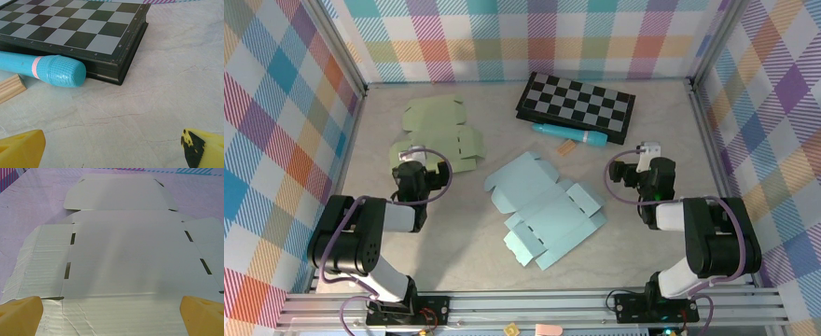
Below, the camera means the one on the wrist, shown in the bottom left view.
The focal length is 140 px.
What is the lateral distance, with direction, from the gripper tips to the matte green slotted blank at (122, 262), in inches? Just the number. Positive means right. 0.5
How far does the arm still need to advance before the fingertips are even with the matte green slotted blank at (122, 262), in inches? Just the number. 2.2
